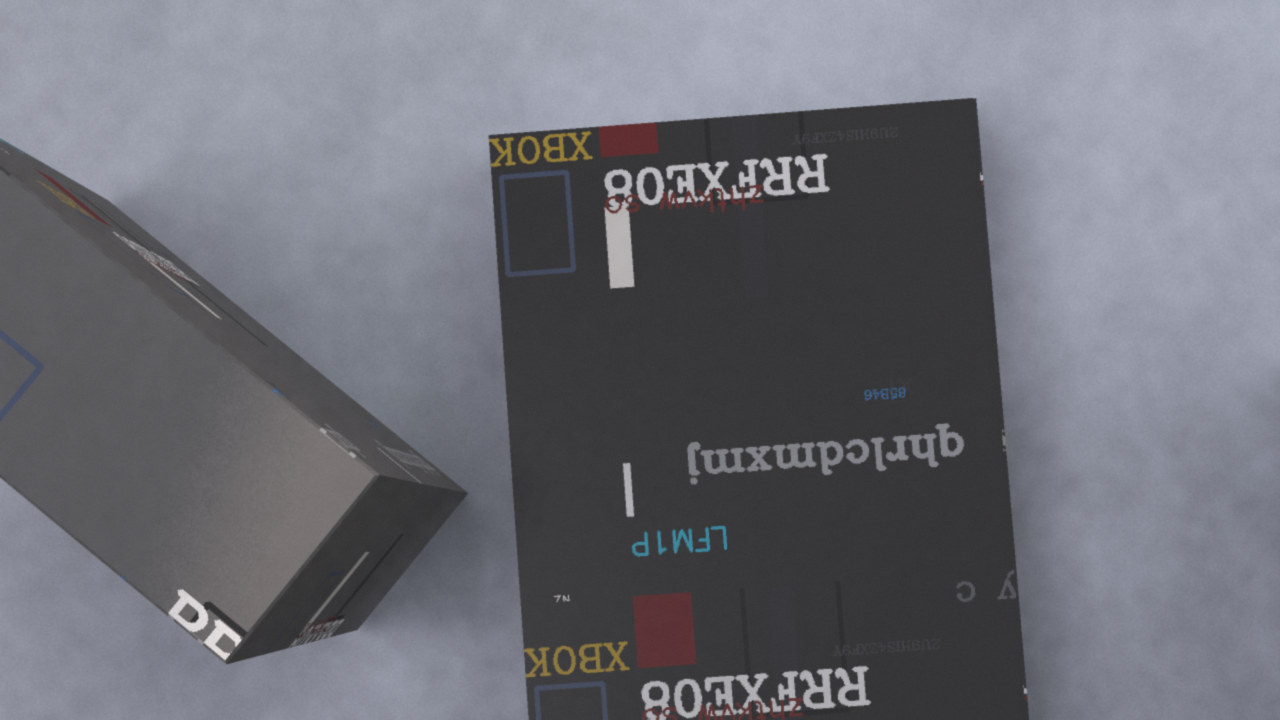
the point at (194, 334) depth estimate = 0.562 m
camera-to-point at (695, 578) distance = 0.737 m
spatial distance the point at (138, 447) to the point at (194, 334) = 0.030 m
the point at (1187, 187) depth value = 0.776 m
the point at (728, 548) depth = 0.737 m
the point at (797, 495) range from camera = 0.738 m
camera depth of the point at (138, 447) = 0.561 m
